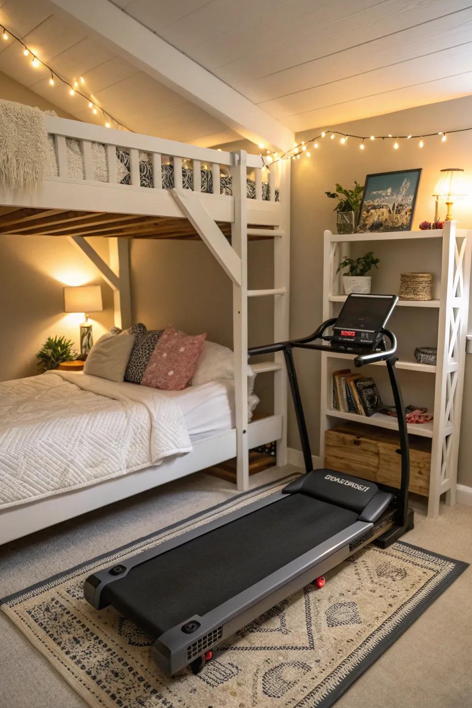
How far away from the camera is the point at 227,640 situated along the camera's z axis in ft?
6.87

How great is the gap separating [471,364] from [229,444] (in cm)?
150

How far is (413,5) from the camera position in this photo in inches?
95.2

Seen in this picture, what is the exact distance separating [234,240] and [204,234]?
0.94 ft

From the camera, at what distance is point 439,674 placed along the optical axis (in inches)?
75.3

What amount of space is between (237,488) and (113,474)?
0.94 metres

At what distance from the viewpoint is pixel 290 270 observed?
3.84 metres

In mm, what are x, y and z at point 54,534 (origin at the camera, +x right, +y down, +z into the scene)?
(-957, 950, 2934)

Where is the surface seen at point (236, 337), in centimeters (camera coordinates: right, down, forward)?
(0, -10, 338)

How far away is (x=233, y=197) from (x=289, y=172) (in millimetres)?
648

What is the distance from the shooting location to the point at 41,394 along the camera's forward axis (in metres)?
3.56

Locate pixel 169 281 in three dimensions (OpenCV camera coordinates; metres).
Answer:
(-0.56, -0.61, 4.69)

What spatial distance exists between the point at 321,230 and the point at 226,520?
6.54 feet

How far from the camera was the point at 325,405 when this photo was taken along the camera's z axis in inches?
138

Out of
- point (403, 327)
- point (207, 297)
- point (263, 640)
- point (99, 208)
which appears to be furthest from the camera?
point (207, 297)

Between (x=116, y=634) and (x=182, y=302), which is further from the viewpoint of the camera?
(x=182, y=302)

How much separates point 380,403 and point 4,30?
340 cm

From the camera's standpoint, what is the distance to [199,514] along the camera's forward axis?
3.13 m

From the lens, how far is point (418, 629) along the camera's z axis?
84.6 inches

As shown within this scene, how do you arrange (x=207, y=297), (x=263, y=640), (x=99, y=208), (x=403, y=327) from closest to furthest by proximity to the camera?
(x=263, y=640)
(x=99, y=208)
(x=403, y=327)
(x=207, y=297)

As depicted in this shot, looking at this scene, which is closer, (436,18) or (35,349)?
(436,18)

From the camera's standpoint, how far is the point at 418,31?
8.44ft
